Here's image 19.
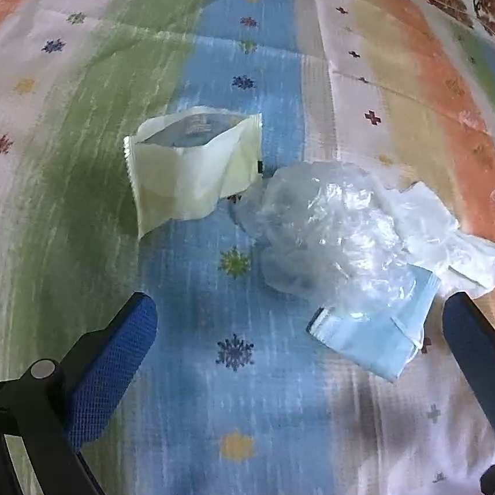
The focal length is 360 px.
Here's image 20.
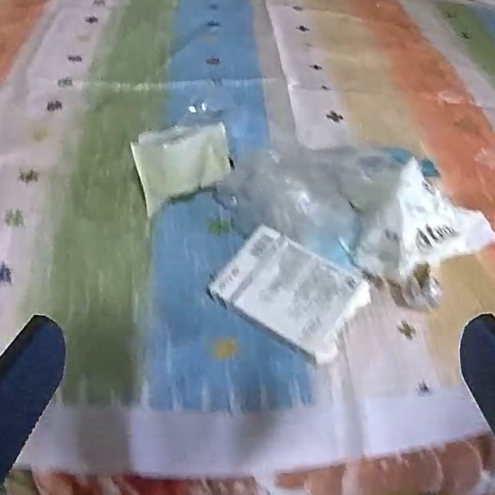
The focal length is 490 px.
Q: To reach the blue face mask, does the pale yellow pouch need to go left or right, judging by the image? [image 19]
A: right
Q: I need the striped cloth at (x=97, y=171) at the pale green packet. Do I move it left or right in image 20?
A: right
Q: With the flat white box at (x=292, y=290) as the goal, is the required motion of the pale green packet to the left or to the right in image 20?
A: right
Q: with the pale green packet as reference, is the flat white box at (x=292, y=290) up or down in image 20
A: down
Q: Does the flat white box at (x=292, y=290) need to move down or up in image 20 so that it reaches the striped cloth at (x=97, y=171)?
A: up
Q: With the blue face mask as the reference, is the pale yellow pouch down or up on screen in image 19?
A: up
